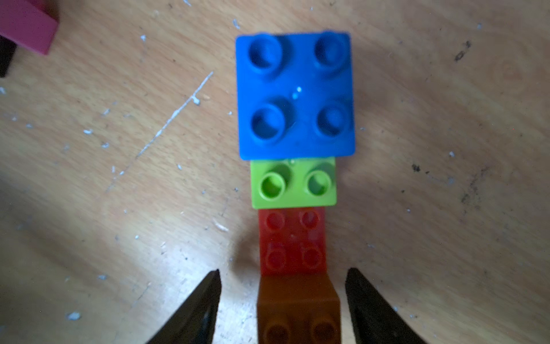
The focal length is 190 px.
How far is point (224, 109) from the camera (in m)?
0.109
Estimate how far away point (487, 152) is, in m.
0.114
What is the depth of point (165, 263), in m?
0.108
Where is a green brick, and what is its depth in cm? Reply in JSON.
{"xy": [295, 183], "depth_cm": 7.2}
